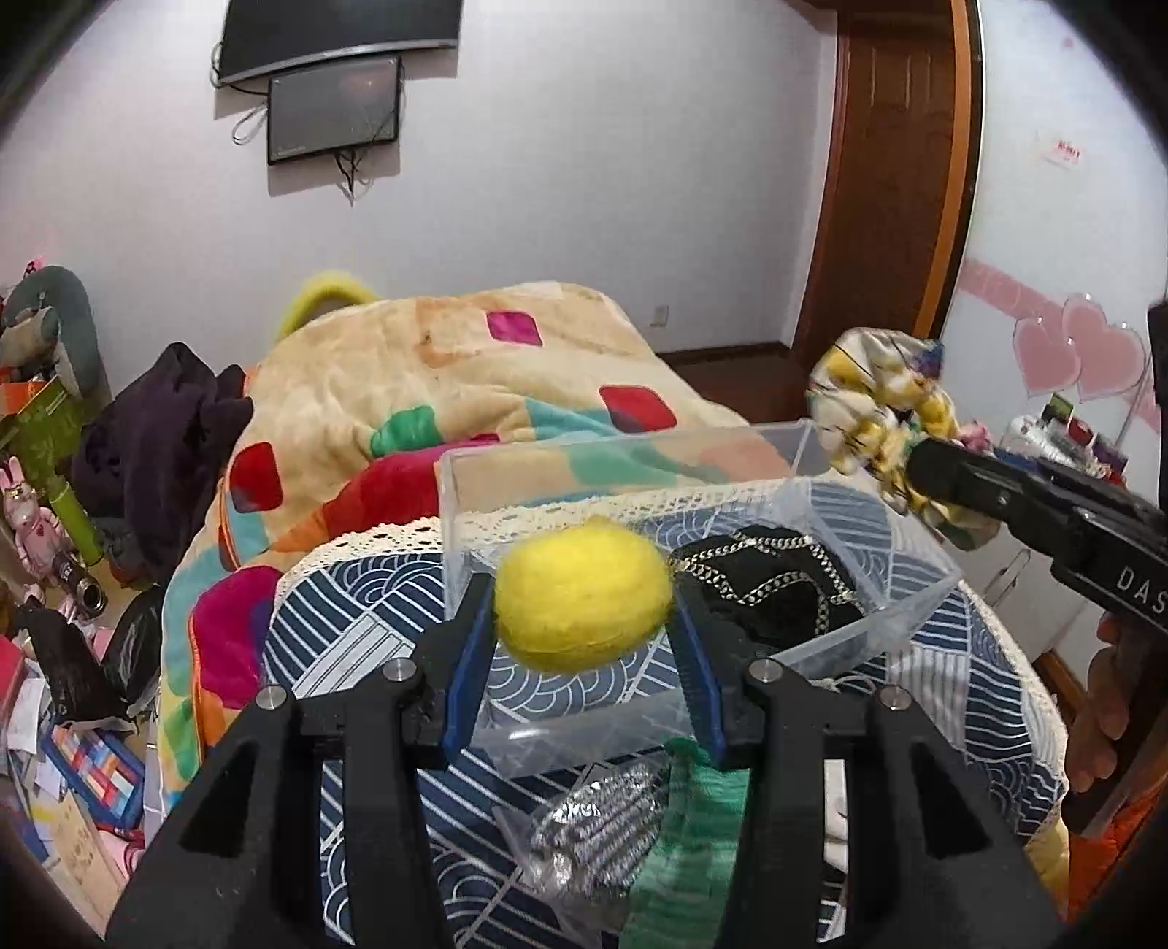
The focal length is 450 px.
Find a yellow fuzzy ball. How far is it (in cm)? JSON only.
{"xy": [584, 592], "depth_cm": 9.3}
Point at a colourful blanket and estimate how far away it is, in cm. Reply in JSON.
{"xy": [452, 380], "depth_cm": 58.4}
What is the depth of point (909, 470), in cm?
12.1
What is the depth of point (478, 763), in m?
0.17
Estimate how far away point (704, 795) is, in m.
0.13
